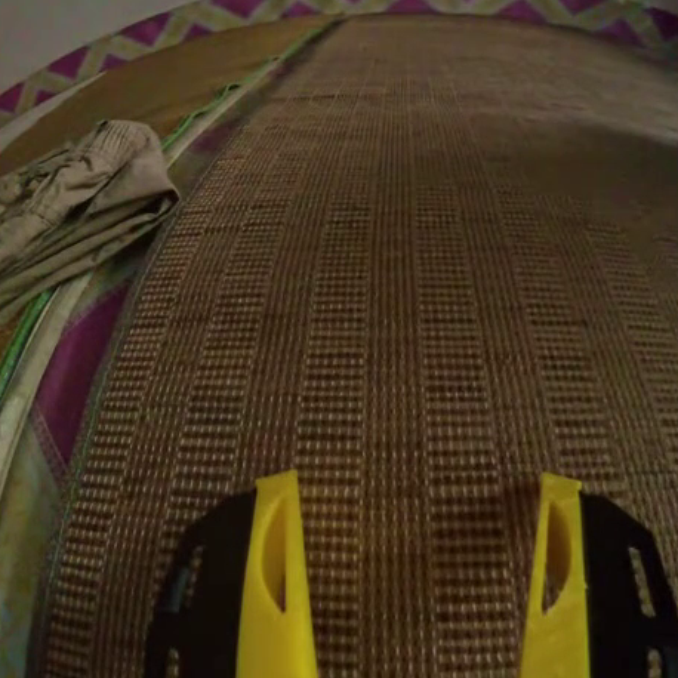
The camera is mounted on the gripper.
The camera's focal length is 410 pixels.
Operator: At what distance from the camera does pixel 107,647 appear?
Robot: 3.7 in.
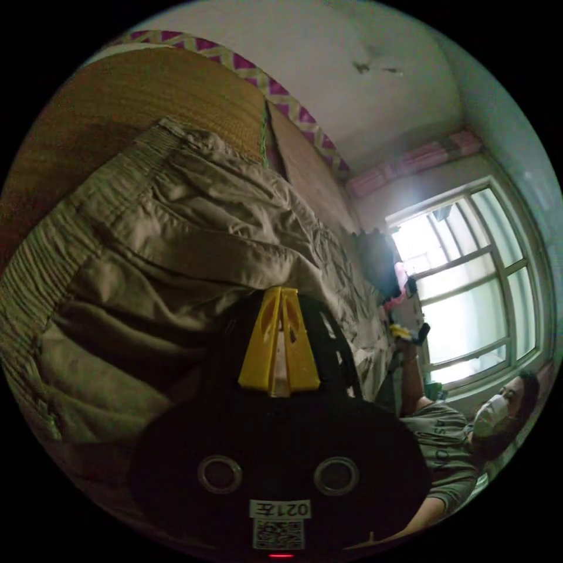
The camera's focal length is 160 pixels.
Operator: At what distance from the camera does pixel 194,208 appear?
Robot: 5.5 in.
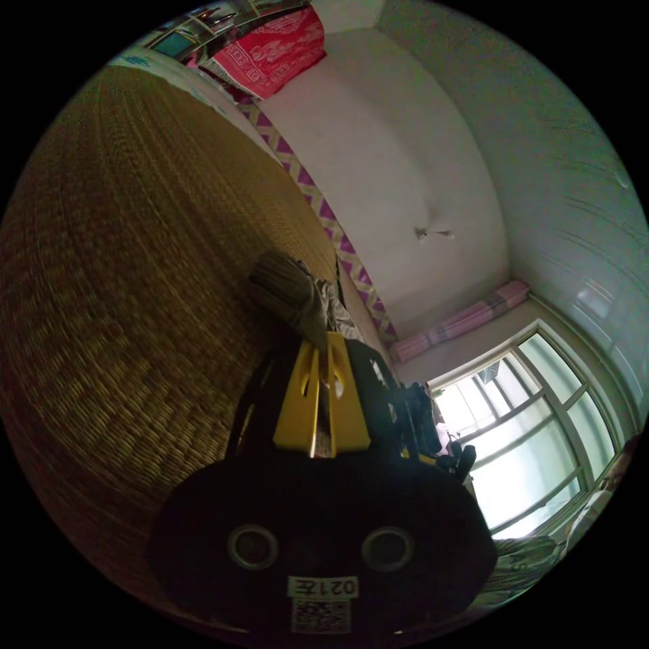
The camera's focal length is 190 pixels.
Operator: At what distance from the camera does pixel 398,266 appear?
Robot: 77.0 in.
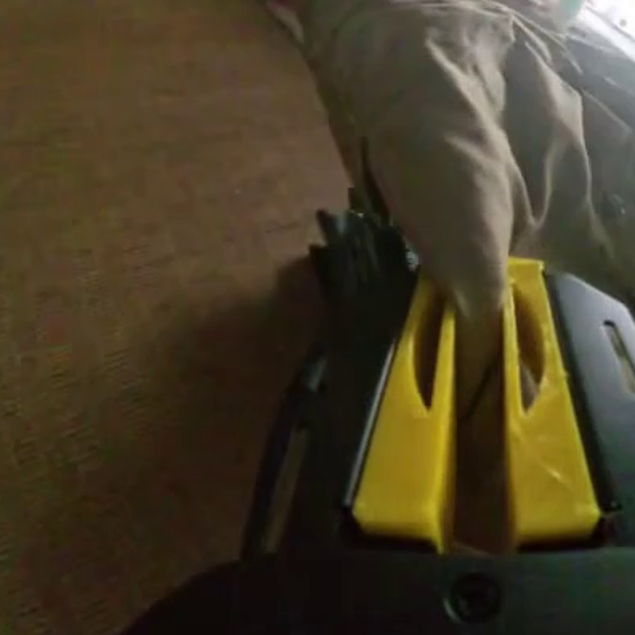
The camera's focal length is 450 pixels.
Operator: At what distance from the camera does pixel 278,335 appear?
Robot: 22.0 in.
